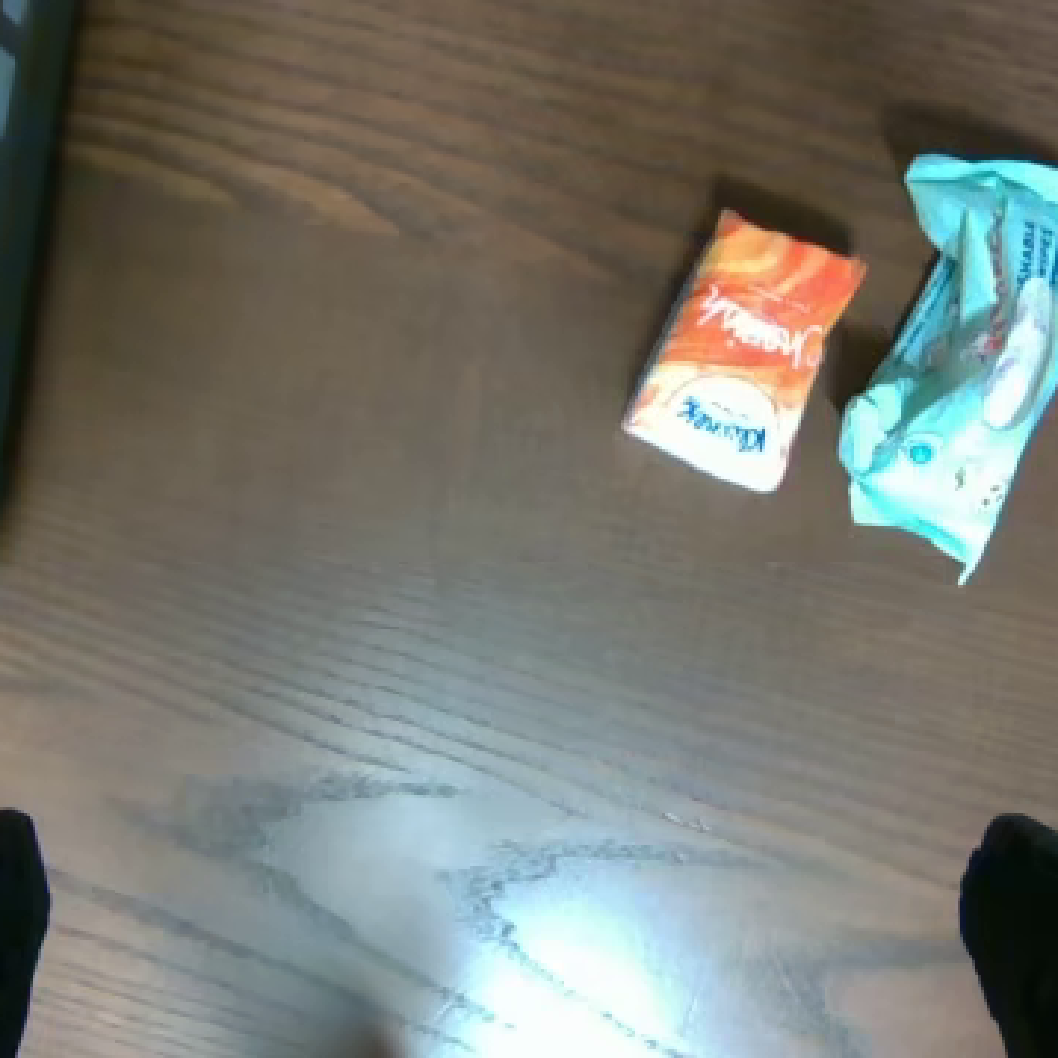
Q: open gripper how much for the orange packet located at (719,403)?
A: 46 mm
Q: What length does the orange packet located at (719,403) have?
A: 73 mm
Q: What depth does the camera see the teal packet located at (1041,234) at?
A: 269 mm
